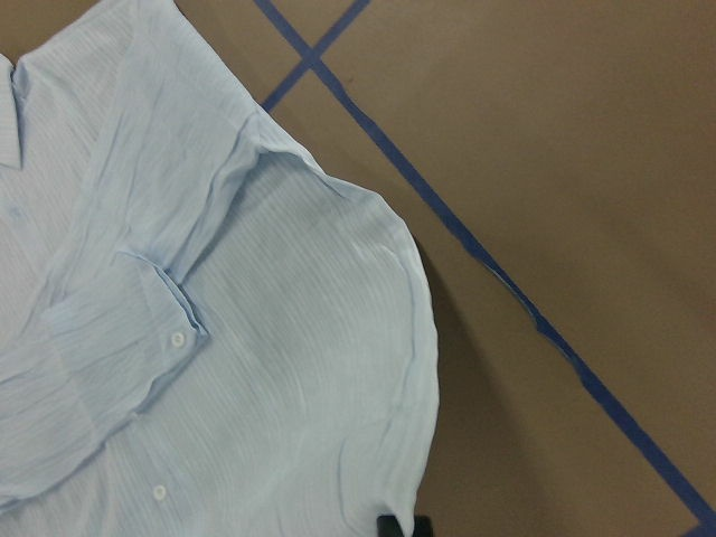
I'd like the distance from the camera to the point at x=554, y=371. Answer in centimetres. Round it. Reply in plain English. Maybe 32 centimetres.
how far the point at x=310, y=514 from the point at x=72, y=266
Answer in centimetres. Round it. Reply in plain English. They're about 33 centimetres apart.
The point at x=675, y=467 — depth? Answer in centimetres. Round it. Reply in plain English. About 30 centimetres from the camera.
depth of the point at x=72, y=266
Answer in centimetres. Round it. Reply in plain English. 46 centimetres.
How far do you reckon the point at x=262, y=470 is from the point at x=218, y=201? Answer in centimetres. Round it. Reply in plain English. Roughly 21 centimetres.
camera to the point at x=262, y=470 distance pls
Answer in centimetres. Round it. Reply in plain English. 39 centimetres, roughly.
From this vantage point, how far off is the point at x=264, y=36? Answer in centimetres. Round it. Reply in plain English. Somewhere near 41 centimetres.
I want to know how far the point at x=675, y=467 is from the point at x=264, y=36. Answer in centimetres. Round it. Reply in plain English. I'd say 41 centimetres.
